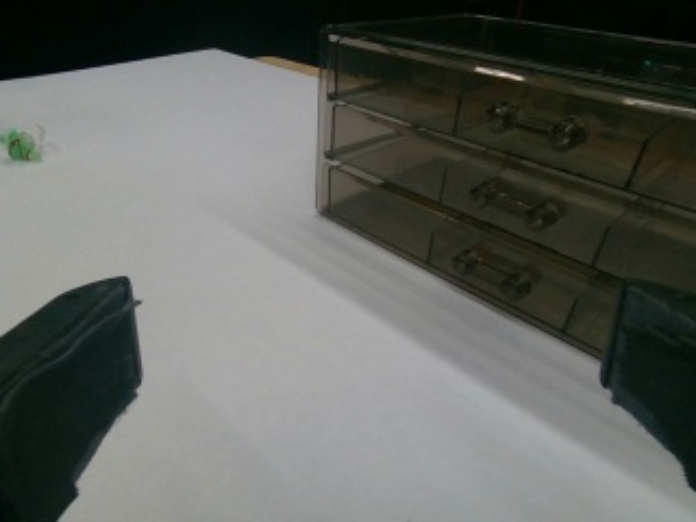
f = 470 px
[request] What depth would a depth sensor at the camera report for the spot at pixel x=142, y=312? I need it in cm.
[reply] Approximately 20.7 centimeters.
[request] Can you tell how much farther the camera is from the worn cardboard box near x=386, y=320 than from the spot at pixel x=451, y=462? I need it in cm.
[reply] Can't see any worn cardboard box.
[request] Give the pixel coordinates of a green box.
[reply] Not in this picture.
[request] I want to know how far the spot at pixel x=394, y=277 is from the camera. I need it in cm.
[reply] Approximately 23.5 centimeters.
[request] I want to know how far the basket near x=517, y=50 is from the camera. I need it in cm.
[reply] Not in this picture.
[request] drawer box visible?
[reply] Yes.
